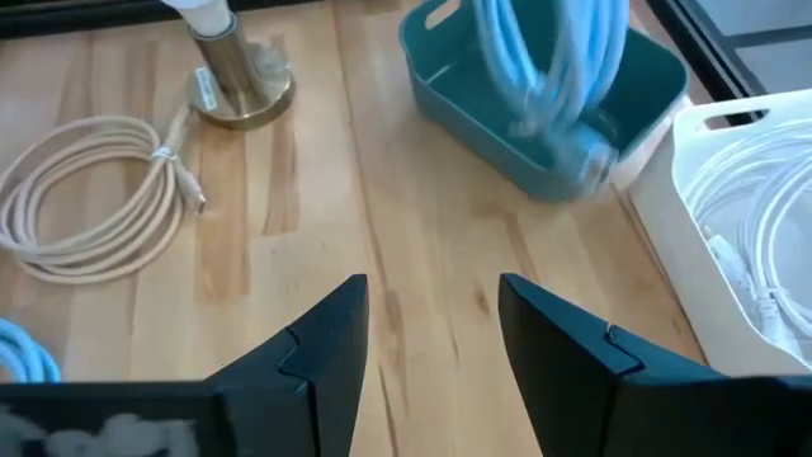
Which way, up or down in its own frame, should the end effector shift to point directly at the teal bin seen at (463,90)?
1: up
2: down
1
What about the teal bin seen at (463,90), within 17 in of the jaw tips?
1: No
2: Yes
2
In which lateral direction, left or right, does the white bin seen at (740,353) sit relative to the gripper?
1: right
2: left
1
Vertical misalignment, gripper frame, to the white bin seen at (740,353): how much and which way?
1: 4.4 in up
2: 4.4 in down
2
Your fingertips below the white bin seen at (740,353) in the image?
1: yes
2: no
2
